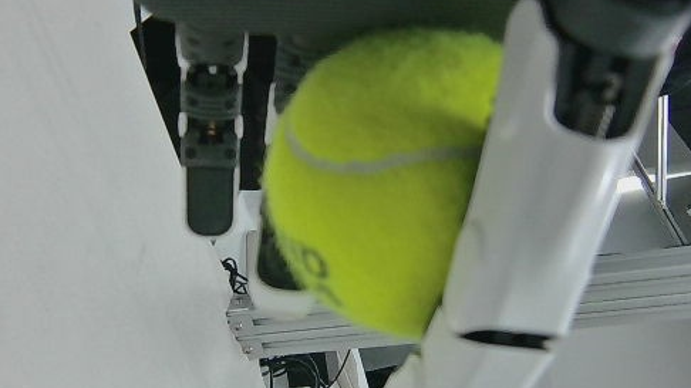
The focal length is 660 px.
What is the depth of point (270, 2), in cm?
9.1
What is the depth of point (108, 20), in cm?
51.7
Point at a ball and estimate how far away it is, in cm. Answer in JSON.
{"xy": [373, 194], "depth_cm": 10.0}
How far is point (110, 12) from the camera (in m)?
0.521
